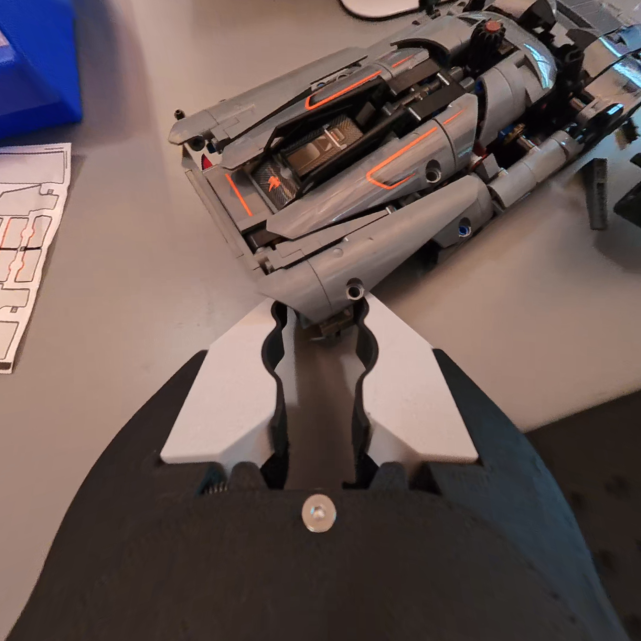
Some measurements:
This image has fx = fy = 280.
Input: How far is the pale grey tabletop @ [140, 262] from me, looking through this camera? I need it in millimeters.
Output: Approx. 181 millimetres
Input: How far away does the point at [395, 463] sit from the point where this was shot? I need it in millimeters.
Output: Approx. 59 millimetres
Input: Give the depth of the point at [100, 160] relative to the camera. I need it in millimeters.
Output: Approx. 203 millimetres
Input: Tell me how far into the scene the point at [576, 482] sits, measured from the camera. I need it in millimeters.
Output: Approx. 125 millimetres
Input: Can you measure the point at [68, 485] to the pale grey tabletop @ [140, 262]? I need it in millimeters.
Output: Approx. 131 millimetres
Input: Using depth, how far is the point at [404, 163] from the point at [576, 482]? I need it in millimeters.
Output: Approx. 161 millimetres
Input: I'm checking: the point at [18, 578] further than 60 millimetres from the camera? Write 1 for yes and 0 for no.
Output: 1
